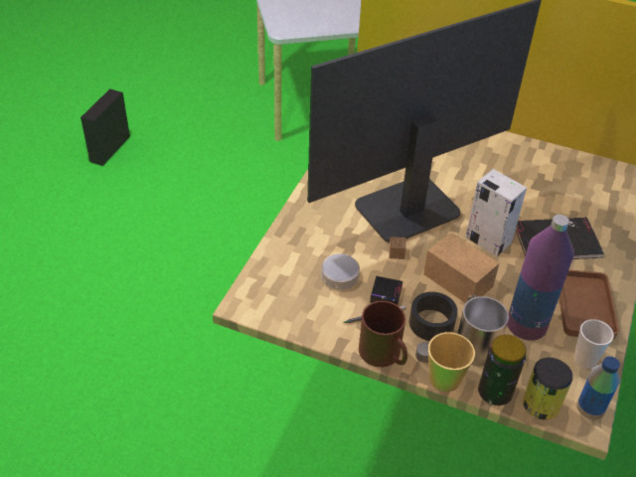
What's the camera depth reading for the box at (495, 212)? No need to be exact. 6 feet.
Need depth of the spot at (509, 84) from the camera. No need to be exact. 6 feet.
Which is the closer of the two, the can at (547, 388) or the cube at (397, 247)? The can.
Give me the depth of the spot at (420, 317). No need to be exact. 6 feet.
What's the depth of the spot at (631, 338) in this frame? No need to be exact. 9 feet.
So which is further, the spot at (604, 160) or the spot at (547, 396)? The spot at (604, 160).
